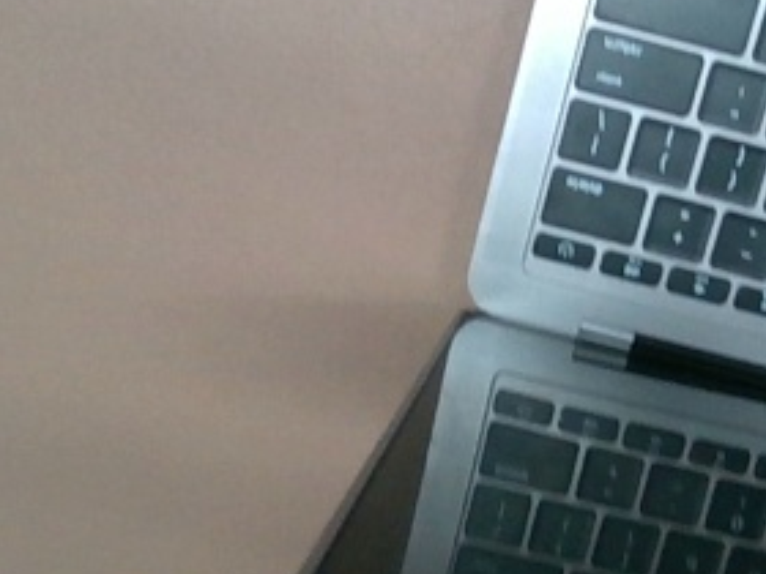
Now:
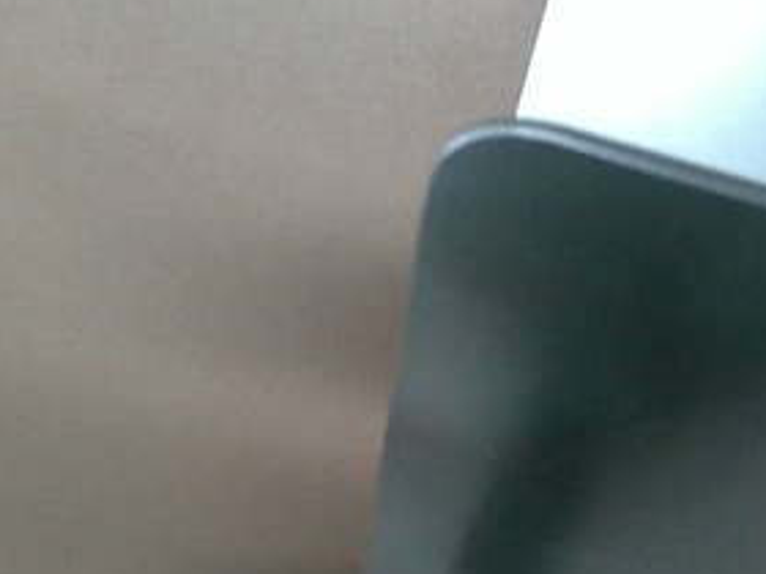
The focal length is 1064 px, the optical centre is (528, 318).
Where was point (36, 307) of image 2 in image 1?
out of view
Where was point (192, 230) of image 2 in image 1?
out of view
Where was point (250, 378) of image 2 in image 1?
out of view
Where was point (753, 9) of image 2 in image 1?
out of view
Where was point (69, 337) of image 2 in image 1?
out of view
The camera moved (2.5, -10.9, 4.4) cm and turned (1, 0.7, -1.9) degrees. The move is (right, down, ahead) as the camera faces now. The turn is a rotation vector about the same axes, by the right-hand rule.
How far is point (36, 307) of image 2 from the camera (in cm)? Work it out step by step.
In image 1: out of view, so can't triangulate
Estimated depth ≈ 23.5 cm
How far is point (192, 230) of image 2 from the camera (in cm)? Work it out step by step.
In image 1: out of view, so can't triangulate
Estimated depth ≈ 23.0 cm
